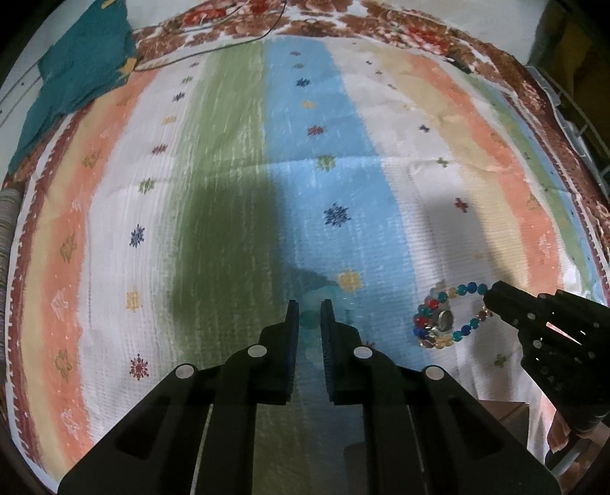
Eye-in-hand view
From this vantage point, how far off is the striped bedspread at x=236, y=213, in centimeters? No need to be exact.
19 cm.
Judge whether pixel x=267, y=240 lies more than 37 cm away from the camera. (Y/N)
N.
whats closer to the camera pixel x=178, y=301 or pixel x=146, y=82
Pixel x=178, y=301.
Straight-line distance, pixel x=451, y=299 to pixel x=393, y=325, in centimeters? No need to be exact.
6 cm.
